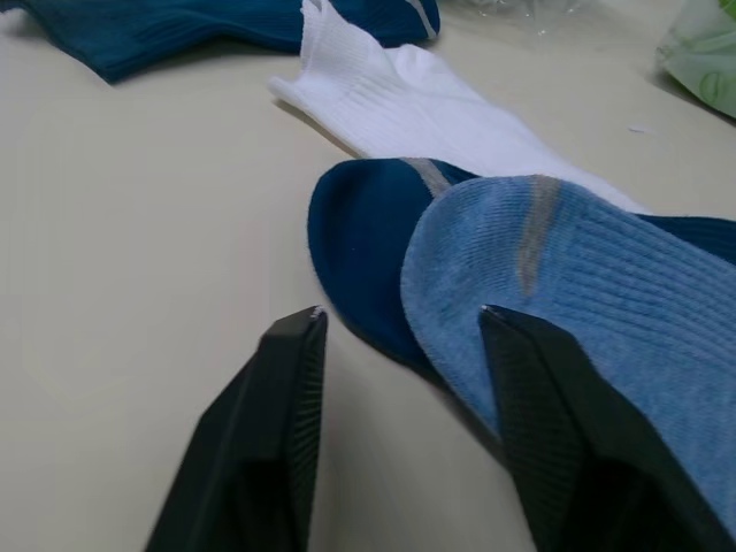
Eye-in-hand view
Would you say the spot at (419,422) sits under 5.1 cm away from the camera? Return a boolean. False
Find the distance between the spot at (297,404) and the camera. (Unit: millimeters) Roughly 65 mm.
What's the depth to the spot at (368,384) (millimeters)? Roughly 109 mm.
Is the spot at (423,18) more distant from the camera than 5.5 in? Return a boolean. True
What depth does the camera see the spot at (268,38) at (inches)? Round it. Roughly 8 in.
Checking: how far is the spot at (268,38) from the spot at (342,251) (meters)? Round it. Roughly 0.13 m.
